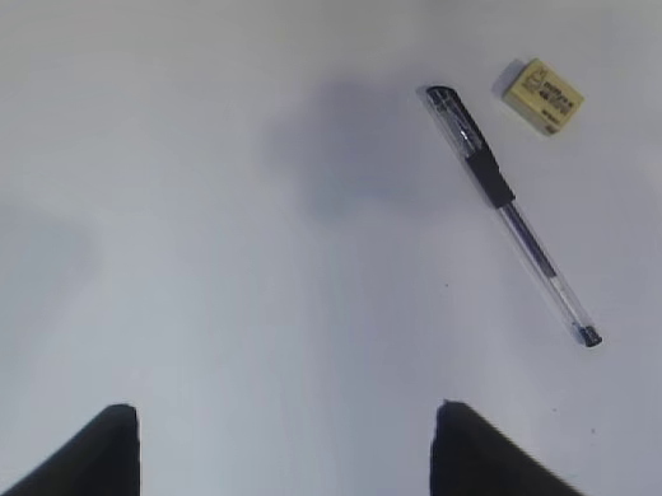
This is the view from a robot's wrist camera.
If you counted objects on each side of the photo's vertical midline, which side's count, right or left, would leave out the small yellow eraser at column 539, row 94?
left
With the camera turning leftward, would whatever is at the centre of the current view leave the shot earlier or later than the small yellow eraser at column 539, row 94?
later
